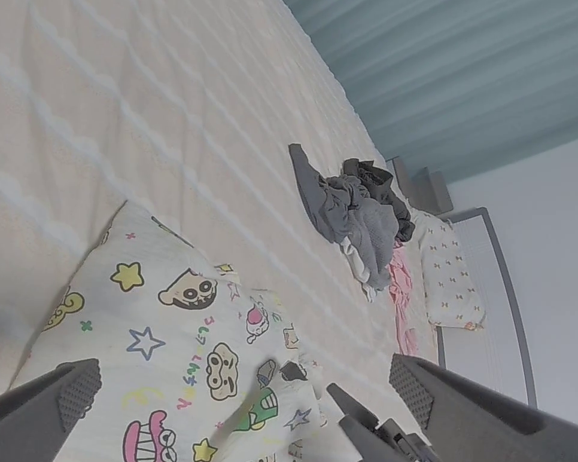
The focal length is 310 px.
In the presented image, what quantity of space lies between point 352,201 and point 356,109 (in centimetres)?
119.1

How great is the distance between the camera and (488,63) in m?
1.377

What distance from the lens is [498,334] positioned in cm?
142.5

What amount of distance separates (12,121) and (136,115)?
0.442ft

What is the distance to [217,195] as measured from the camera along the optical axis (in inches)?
14.91

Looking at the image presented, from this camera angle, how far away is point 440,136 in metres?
1.824

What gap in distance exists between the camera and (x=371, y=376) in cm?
65.6

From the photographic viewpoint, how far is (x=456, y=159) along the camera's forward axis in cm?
198.2

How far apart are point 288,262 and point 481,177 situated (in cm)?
206.5

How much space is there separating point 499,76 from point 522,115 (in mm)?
364

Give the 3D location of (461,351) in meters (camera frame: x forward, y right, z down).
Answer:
(1.482, 0.902, 0.626)

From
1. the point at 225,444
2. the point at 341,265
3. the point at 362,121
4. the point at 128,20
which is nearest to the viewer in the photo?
the point at 225,444

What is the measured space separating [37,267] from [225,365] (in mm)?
171

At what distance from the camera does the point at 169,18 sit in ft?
1.274

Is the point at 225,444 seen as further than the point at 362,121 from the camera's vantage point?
No

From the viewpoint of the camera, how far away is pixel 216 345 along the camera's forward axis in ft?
0.836

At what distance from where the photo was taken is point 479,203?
190.6 cm

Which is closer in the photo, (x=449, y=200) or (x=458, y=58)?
(x=458, y=58)

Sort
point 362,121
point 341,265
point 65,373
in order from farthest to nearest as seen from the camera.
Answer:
1. point 362,121
2. point 341,265
3. point 65,373

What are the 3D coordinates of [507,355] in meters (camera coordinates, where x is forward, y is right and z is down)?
(1.343, 1.095, 0.619)

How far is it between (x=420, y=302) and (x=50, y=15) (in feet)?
4.849

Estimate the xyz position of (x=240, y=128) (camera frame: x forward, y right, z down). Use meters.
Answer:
(0.471, -0.074, -0.162)

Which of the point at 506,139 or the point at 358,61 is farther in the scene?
the point at 506,139
